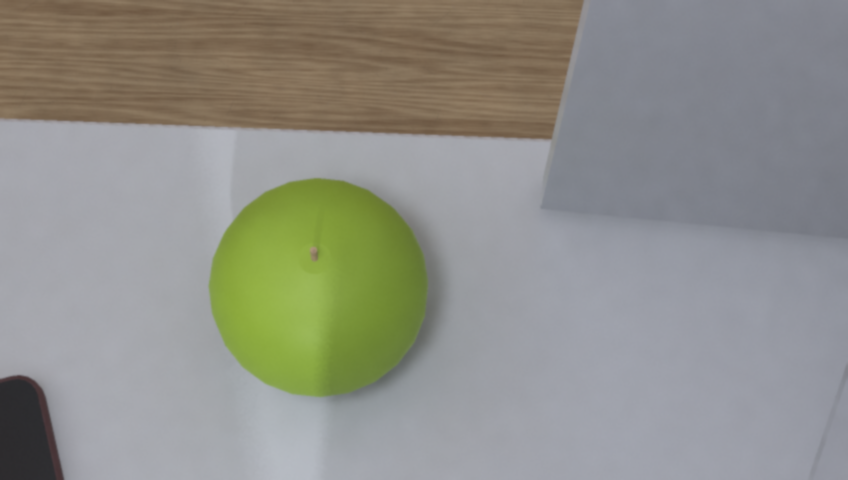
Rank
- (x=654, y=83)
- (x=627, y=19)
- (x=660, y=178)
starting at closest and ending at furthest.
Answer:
(x=627, y=19) → (x=654, y=83) → (x=660, y=178)

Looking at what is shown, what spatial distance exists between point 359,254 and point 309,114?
0.776 m

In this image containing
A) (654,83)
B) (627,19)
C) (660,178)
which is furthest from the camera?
(660,178)

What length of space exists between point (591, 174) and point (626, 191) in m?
0.022

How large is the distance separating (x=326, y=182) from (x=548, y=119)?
760 millimetres

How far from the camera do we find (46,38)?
4.720 feet

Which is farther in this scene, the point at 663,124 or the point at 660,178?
the point at 660,178

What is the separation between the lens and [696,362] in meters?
0.723

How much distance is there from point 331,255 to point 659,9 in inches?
6.57

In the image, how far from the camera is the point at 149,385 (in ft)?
2.353

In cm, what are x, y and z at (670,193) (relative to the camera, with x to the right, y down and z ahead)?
(9.7, -1.8, 70.6)

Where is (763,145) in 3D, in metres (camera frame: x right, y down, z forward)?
(0.122, -0.034, 0.648)

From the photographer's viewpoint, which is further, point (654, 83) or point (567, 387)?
point (567, 387)

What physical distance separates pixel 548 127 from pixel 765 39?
86.0 cm

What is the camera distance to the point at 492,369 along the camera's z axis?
0.721 m

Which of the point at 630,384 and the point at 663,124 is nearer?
the point at 663,124

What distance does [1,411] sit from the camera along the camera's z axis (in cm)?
70.5

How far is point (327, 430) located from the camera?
2.339 ft

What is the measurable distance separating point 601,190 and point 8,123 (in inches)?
9.75

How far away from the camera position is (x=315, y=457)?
0.710 m

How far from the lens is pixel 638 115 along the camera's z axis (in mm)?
632

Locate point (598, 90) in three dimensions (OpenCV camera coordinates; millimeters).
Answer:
(59, -51, 614)

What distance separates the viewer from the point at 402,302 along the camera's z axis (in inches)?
26.17
